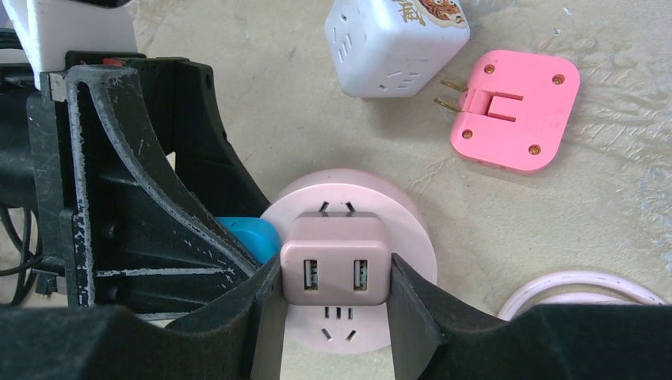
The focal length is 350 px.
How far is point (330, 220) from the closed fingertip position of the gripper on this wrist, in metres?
0.017

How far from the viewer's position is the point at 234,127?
0.284 metres

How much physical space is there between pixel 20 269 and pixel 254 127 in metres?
0.297

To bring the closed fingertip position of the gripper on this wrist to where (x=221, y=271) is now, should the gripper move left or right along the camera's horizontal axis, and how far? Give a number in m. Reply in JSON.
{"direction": "left", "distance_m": 0.049}

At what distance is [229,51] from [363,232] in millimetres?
242

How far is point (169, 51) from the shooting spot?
0.328 metres

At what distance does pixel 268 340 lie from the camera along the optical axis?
0.099 m

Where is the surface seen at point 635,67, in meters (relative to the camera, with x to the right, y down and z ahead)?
(0.157, -0.068, 0.182)

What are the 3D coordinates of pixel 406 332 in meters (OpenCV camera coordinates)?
(0.019, 0.040, 0.100)

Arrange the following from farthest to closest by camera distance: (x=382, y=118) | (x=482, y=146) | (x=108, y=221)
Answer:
1. (x=382, y=118)
2. (x=482, y=146)
3. (x=108, y=221)

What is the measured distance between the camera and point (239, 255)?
0.145 meters

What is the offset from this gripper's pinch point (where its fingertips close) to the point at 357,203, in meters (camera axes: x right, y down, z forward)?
(0.009, -0.022, 0.015)

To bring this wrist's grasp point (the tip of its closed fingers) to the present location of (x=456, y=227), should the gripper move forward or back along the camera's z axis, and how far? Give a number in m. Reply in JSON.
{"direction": "forward", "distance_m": 0.059}

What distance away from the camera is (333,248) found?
0.121 metres

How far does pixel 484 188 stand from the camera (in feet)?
0.669

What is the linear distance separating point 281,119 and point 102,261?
0.165 m

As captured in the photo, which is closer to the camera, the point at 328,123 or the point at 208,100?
the point at 208,100

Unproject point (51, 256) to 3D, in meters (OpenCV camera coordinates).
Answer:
(-0.116, 0.025, 0.136)

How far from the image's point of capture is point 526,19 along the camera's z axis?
20.6 cm

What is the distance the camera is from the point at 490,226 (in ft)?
0.657

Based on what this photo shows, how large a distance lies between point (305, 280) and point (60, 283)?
0.326ft

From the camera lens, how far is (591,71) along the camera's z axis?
7.46 inches

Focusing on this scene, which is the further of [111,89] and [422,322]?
[111,89]

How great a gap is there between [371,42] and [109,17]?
0.370 ft

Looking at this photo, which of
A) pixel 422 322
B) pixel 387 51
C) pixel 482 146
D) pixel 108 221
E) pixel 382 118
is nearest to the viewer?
pixel 422 322

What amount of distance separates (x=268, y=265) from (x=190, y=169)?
0.099 m

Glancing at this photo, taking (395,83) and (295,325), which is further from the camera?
(395,83)
